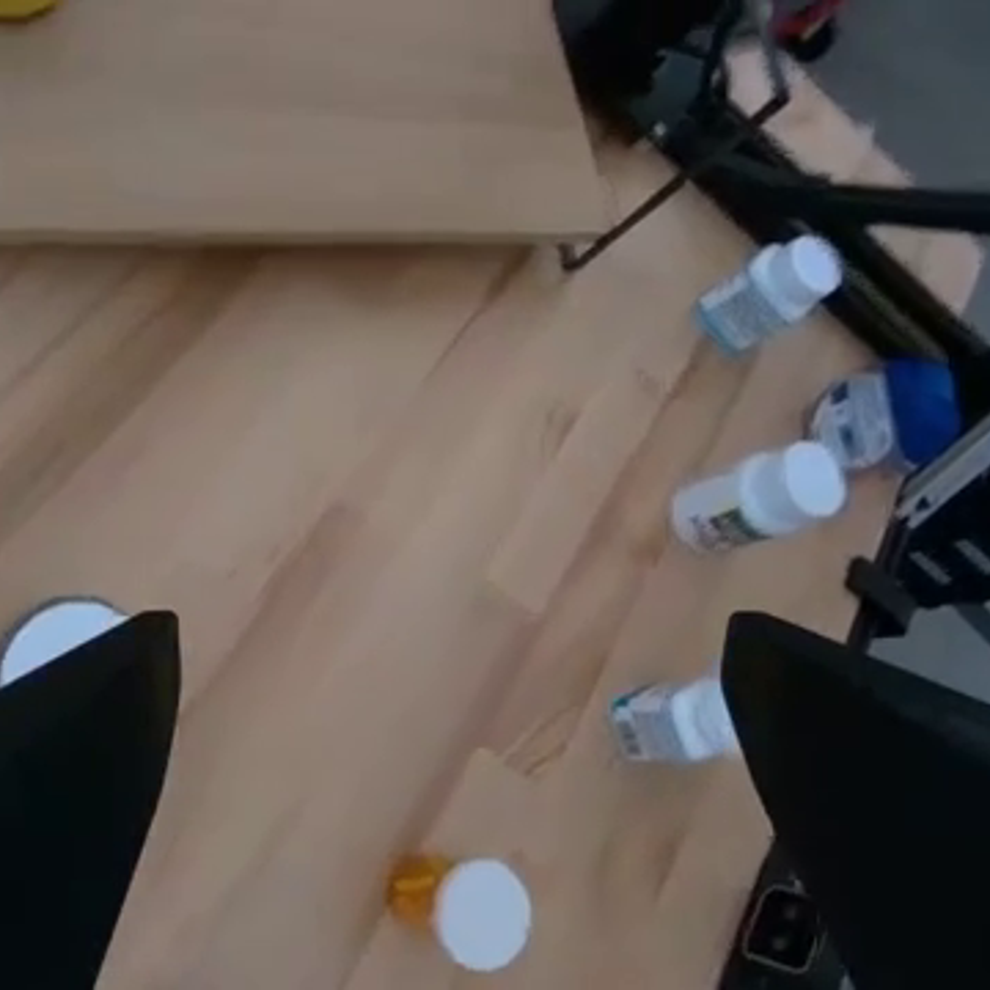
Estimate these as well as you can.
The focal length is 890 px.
Prompt: Taking the top-left corner as the origin, which would have the minimum y pixel coordinate, the white-capped bottle near 752,306 or the cap near 482,897?
Response: The white-capped bottle

Prompt: After rotating the image a quarter turn to the right, would the white-capped bottle near 752,306 sit above or below the cap near 482,897?
Response: Below

Prompt: To move the view from the cap near 482,897 over to the white-capped bottle near 752,306, should the camera pan left or right?
Response: Right

